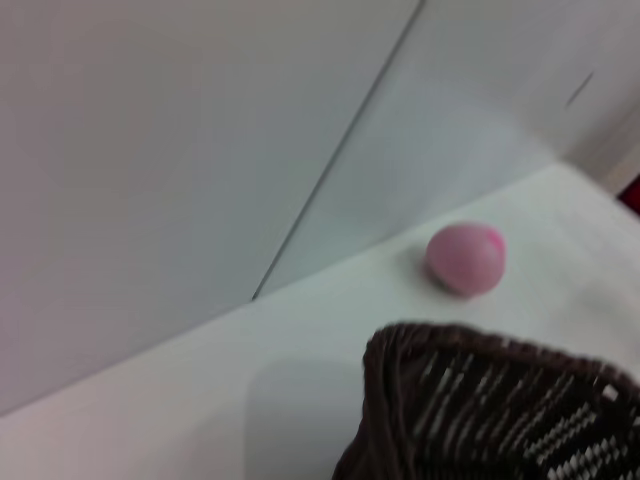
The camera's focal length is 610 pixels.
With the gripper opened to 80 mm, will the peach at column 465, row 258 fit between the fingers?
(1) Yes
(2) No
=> 1
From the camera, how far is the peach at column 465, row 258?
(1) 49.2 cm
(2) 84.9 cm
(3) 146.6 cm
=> 1
